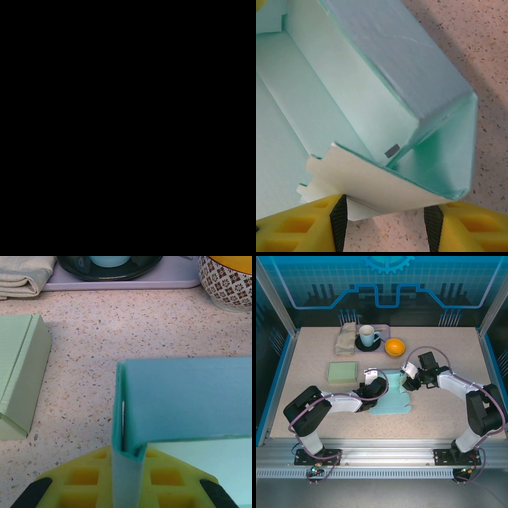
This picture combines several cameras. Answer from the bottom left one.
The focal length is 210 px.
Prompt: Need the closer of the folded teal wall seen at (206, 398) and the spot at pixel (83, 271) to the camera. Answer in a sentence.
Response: Of the spot at pixel (83, 271) and the folded teal wall seen at (206, 398), the one nearer the lens is the folded teal wall seen at (206, 398).

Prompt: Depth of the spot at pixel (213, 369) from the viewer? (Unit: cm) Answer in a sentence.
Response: From the lens, the spot at pixel (213, 369) is about 6.9 cm away.

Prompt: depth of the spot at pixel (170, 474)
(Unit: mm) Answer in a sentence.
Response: From the viewpoint of this photo, the spot at pixel (170, 474) is 69 mm away.

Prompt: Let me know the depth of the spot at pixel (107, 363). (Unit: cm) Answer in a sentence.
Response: The camera sees the spot at pixel (107, 363) at a depth of 20.4 cm.

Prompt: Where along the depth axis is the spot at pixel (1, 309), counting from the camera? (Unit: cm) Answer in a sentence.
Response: Seen from the camera, the spot at pixel (1, 309) lies at a depth of 25.4 cm.

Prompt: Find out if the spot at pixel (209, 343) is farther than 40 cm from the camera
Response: no

